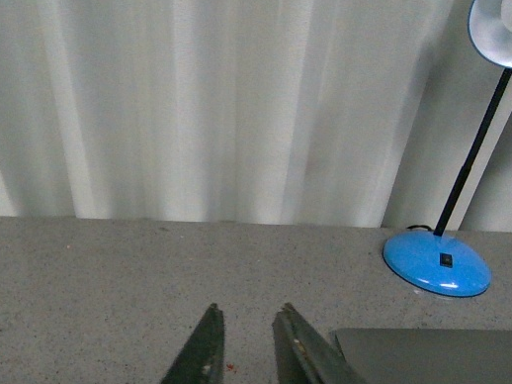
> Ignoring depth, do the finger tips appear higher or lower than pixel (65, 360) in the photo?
higher
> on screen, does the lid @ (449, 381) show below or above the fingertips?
below
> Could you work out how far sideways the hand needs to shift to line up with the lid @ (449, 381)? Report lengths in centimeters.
right by 22.7 centimeters
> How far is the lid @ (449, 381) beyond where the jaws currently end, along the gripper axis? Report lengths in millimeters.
184 millimeters
